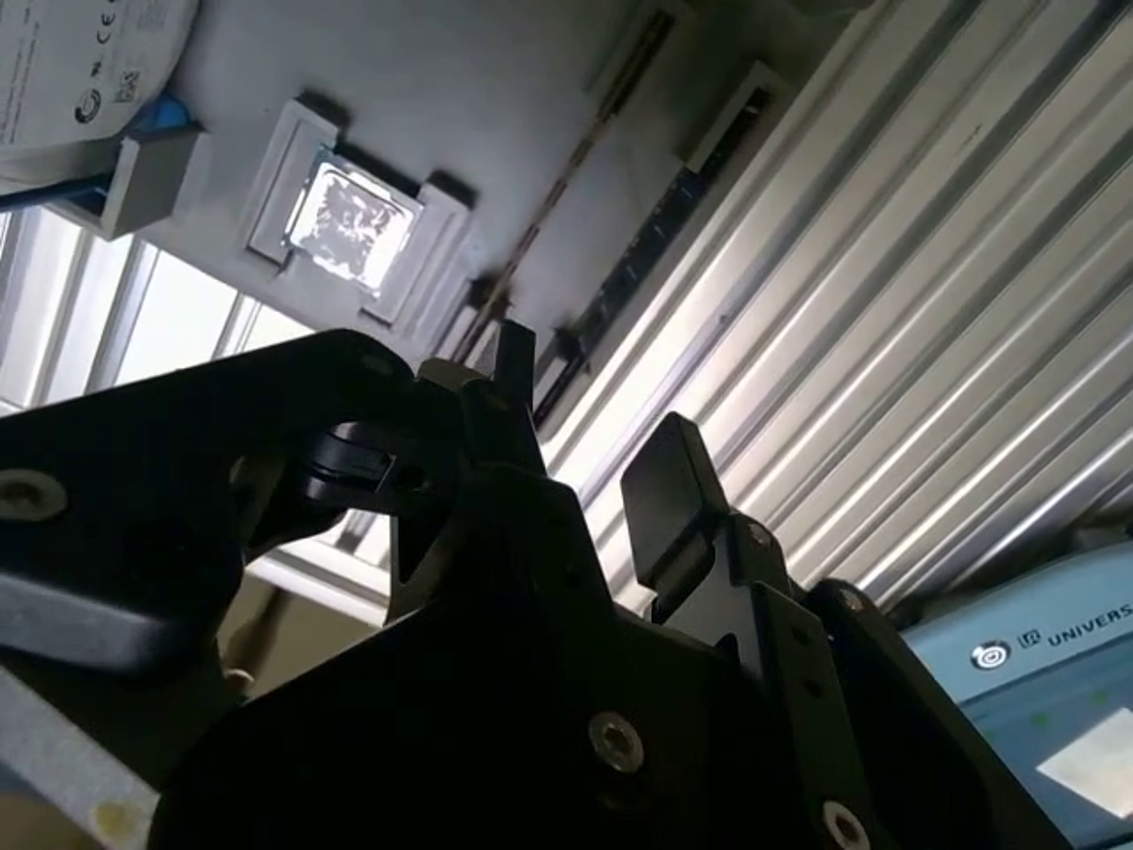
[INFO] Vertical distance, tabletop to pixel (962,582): 0 cm.
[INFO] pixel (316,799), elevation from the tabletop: 22 cm.
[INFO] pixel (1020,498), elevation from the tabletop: 0 cm.
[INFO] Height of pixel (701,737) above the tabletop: 21 cm.
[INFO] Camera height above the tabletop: 25 cm.
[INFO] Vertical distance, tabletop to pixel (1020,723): 3 cm.
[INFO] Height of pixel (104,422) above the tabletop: 19 cm.
